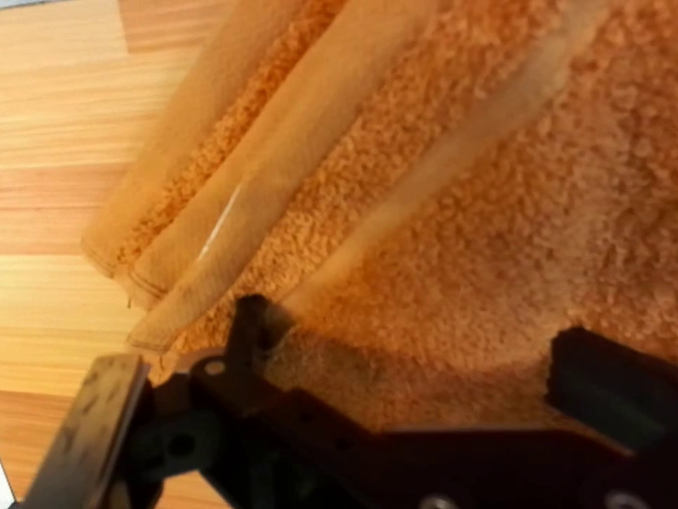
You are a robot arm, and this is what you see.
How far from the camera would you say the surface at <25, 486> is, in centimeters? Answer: I'd estimate 22.6 centimeters.
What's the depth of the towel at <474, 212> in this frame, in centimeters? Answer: The depth is 13.4 centimeters.
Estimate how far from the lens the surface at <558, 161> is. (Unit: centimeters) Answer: Estimated at 12.6 centimeters.
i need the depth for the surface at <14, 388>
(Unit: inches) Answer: It's roughly 8.0 inches from the lens.
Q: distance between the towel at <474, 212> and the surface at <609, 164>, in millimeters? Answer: About 32 millimeters.
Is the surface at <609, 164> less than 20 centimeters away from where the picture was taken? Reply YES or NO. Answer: YES
